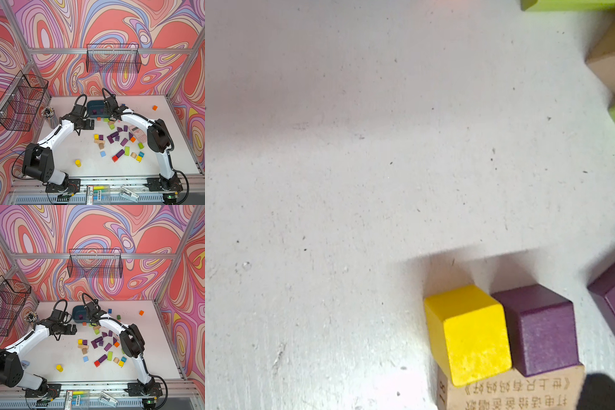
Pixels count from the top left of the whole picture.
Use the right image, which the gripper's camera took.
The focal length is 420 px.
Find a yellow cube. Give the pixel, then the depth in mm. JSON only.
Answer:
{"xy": [466, 332], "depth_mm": 198}

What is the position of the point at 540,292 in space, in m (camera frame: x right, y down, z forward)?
(0.064, 0.040, 0.225)

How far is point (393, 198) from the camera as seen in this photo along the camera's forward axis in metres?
0.21

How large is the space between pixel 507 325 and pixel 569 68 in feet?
0.43

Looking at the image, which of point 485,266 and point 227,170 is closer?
point 227,170

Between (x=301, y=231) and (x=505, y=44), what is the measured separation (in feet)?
0.45

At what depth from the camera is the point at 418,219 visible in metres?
0.22

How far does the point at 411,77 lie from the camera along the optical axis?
208mm

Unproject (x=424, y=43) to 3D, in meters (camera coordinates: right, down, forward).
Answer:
(0.006, -0.077, 0.209)

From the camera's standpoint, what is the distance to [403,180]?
21.3cm

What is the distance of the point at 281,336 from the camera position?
205 mm

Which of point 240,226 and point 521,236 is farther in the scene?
point 521,236

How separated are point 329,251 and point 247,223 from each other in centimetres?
4.1

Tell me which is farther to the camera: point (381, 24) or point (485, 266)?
point (485, 266)

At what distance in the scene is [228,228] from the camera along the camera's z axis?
0.19 metres

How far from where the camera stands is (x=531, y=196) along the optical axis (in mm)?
233

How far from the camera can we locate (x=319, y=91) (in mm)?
197
